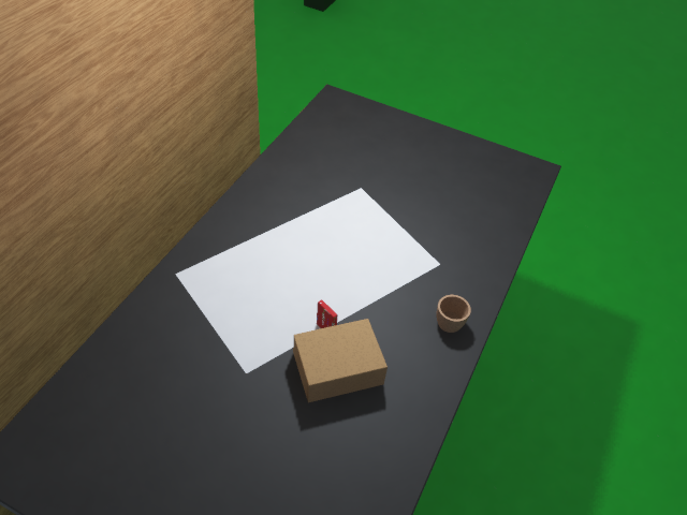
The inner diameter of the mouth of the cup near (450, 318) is 45 mm.
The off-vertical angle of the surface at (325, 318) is 1 deg.
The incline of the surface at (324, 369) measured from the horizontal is 0 deg.
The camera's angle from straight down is 41 deg.
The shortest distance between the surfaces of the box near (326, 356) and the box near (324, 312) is 8 mm.
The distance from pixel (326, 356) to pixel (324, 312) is 79 mm.
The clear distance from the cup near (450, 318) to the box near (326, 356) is 116 mm.
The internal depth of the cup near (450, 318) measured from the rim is 35 mm.
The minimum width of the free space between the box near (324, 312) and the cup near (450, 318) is 163 mm.
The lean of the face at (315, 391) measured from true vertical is 0 deg.
